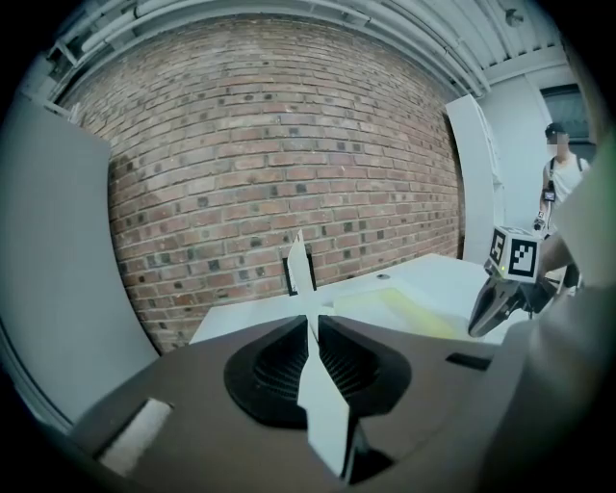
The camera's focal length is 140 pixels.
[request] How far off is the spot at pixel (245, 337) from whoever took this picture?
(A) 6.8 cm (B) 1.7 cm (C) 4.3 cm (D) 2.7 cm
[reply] A
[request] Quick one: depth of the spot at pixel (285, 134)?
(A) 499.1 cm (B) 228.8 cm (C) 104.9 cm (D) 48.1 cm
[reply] D
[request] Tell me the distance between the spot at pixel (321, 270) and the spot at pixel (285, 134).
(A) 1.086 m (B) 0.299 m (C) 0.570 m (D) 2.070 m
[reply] C
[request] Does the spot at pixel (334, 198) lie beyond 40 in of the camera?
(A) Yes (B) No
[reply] B
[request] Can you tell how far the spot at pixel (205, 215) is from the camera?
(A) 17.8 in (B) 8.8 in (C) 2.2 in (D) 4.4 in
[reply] A
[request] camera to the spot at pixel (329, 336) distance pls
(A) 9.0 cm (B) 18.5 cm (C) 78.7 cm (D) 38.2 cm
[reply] A
